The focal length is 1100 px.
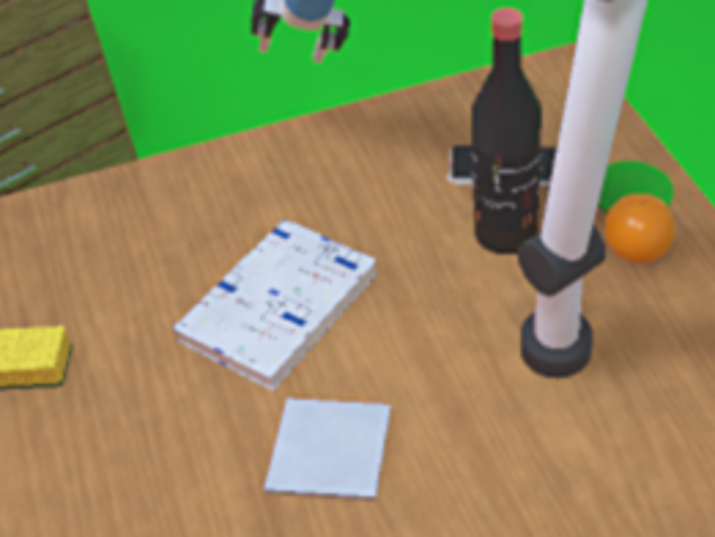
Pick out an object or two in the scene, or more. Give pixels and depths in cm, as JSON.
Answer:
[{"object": "book", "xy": [278, 302], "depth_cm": 122.2}, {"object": "bottle", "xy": [505, 146], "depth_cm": 114.8}, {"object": "sponge", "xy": [20, 357], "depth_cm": 118.9}, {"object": "tile", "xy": [330, 450], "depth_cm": 109.9}]

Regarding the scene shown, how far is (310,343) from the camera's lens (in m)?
1.20

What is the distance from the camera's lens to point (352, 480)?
3.519 feet

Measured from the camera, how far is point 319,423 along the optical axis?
3.684 feet

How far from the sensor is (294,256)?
126.8 cm

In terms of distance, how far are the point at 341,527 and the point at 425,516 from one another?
8.1 centimetres

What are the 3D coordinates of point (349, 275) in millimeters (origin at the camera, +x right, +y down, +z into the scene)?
(-8, 8, 1240)

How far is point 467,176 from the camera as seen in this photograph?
135.3 centimetres

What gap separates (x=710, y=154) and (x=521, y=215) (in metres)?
1.61

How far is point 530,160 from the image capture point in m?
1.17

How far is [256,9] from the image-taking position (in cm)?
124.8

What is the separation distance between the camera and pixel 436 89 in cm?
148.9

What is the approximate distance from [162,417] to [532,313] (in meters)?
0.40

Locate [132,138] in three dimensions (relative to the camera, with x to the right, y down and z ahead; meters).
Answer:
(-0.565, -0.331, 2.895)

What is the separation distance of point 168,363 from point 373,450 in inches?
10.16
